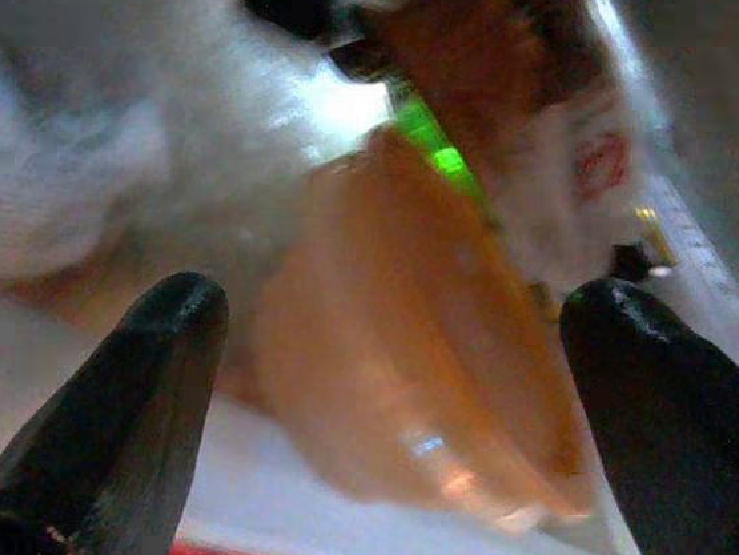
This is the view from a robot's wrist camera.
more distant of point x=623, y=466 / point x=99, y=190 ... point x=99, y=190
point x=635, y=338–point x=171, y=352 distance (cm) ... 6.7
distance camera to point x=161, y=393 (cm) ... 6.8
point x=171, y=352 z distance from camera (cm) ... 7.3
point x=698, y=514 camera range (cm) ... 6.5
